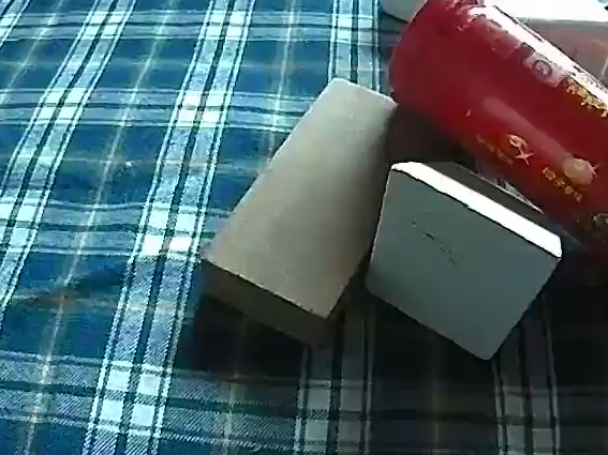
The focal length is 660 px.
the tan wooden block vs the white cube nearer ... white cube
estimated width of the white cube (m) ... 0.032
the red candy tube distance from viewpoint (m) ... 0.115
